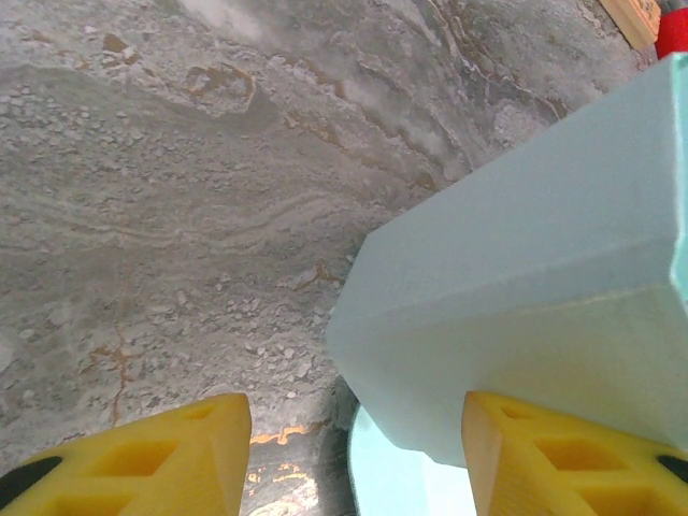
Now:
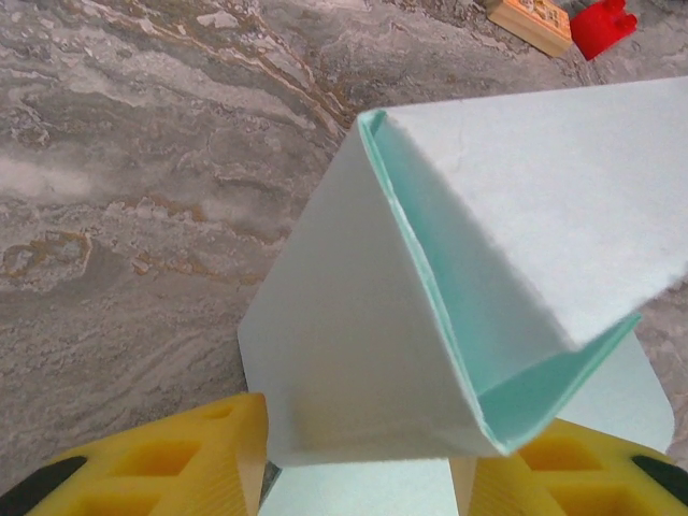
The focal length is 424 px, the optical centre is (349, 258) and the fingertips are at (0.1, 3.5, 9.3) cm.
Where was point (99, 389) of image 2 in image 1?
[245, 215]
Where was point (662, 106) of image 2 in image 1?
out of view
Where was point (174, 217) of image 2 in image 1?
[321, 87]
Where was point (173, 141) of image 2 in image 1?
[330, 16]
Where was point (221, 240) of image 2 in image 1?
[354, 120]
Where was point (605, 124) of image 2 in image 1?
out of view
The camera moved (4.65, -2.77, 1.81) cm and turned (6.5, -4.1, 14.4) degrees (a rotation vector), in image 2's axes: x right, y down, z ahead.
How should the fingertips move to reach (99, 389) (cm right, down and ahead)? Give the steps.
In image 1: (245, 215)
Lens distortion: small
With the camera's turn undone = (245, 215) rotated by (-6.5, 4.1, -14.4) degrees = (275, 286)
Parallax in x = 275 - 99 = 176 px
Pixels from centre = 275 - 349 = -74 px
Depth = (focal length · move right - pixels from centre · move ahead) / parallax = (424 · 4.65 - (-74) · 1.81) / 176 = (1971.6 - (-133.94)) / 176 = 2105.54 / 176 = 12.0 cm
Right of the camera = (x - centre x) · depth / focal length = (99 - 349) · 12.0 / 424 = -7.1 cm
Down from the camera = (y - centre y) · depth / focal length = (389 - 258) · 12.0 / 424 = 3.7 cm
From the fingertips = (right, down, depth) - fingertips = (-7.1, 3.7, 12.0) - (0.1, 3.5, 9.3) = (-7.2, 0.2, 2.7) cm
Between the fingers? no
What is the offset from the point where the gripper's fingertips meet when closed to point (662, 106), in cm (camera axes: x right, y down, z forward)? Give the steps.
In image 1: out of view, so can't triangulate
Depth by eye ≈ 8.9 cm
Right of the camera = (x - centre x) · depth / focal length = (662 - 349) · 8.9 / 424 = 6.6 cm
Down from the camera = (y - centre y) · depth / focal length = (106 - 258) · 8.9 / 424 = -3.2 cm
From the fingertips = (right, down, depth) - fingertips = (6.6, -3.2, 8.9) - (0.1, 3.5, 9.3) = (6.5, -6.7, -0.4) cm
Between the fingers? no
